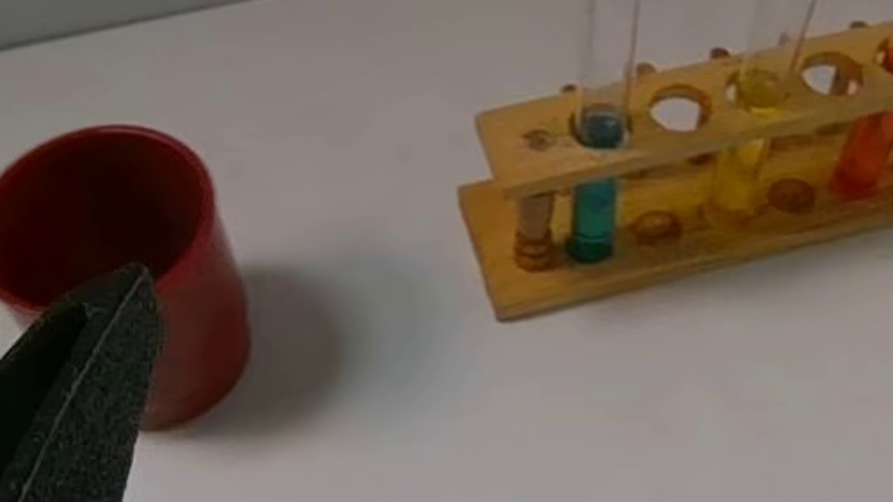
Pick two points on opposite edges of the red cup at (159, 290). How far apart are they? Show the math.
Physical size ≈ 10.9 cm
Opposite edges: (25, 156), (241, 372)
Apparent size = √((241 - 25)² + (372 - 156)²) = 305 px
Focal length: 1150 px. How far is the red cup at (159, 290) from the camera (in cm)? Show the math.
Depth = focal length × physical size / apparent size = 1150 × 10.9 / 305 = 41.1 cm
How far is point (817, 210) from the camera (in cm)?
48.2
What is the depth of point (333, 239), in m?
0.493
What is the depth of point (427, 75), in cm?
54.2
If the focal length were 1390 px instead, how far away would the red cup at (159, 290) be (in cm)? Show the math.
Depth = focal length × physical size / apparent size = 1390 × 10.9 / 305 = 49.7 cm
